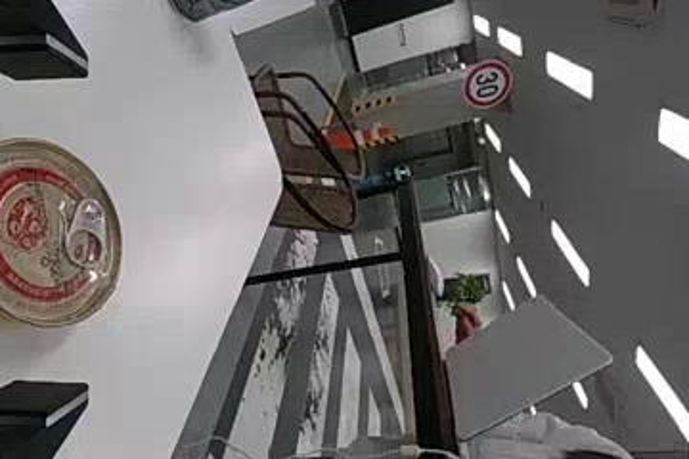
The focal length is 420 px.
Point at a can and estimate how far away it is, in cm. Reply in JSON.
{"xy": [31, 222], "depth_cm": 16.4}
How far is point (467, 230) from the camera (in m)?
9.21
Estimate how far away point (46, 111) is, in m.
0.21
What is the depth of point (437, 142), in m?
9.58
